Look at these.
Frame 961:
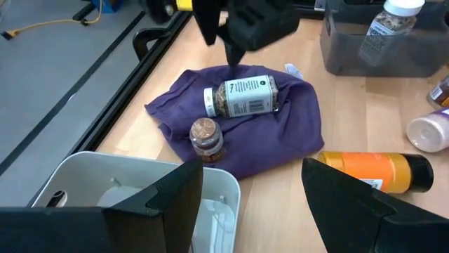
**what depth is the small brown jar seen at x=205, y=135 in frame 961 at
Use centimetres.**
Roughly 27.5 cm.

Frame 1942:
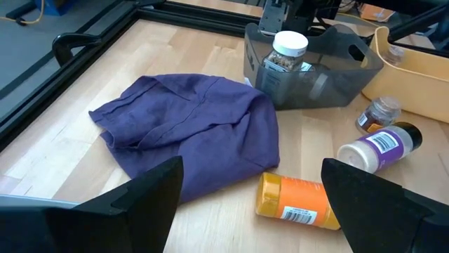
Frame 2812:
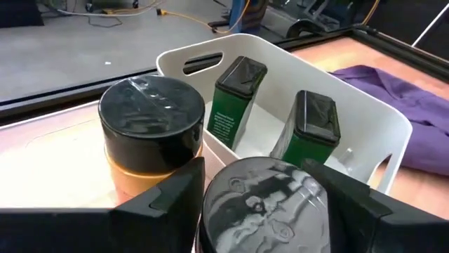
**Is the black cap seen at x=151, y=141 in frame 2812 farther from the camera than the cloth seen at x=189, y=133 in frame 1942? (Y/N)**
N.

